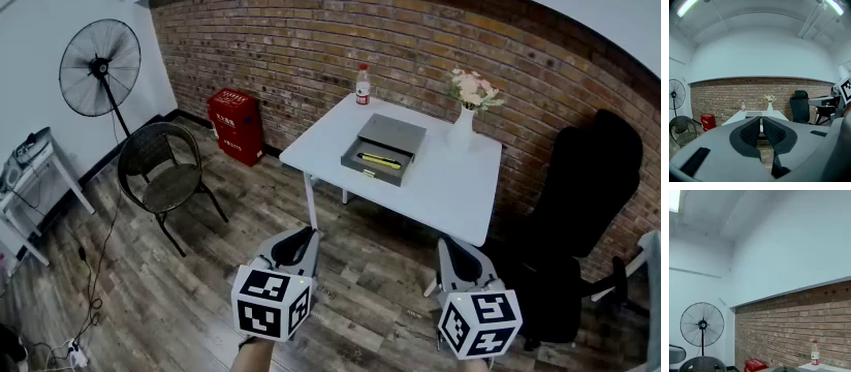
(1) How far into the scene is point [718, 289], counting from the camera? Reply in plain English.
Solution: From where the picture was taken, point [718, 289] is about 9.6 ft away.
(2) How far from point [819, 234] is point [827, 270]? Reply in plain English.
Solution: The vector from point [827, 270] to point [819, 234] has a length of 1.1 ft.
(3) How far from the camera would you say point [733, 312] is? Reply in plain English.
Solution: From the lens, point [733, 312] is about 9.3 ft away.
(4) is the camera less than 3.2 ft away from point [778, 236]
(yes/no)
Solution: No.
